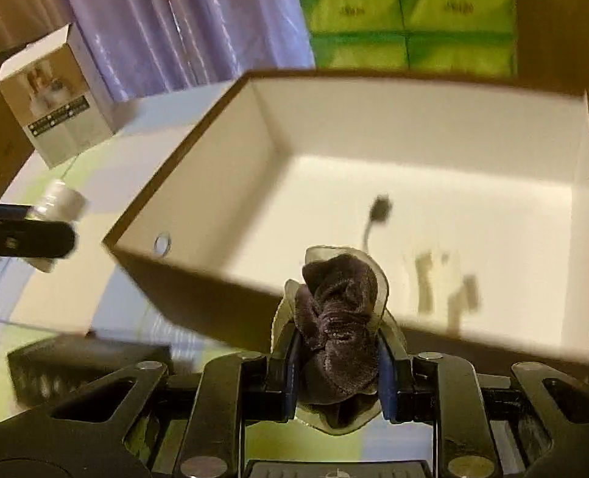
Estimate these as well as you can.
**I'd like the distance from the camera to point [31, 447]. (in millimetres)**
From where the picture was taken, point [31, 447] is about 58 mm away.

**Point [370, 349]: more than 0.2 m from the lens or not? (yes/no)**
No

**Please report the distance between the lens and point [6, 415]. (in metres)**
In camera coordinates, point [6, 415] has a depth of 0.394 m.

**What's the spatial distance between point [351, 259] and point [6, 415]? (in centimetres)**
Measured point to point, point [351, 259] and point [6, 415] are 46.1 cm apart.

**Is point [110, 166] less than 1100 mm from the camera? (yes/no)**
Yes

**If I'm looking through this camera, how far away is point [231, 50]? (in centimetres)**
Point [231, 50] has a depth from the camera of 151.0 cm.

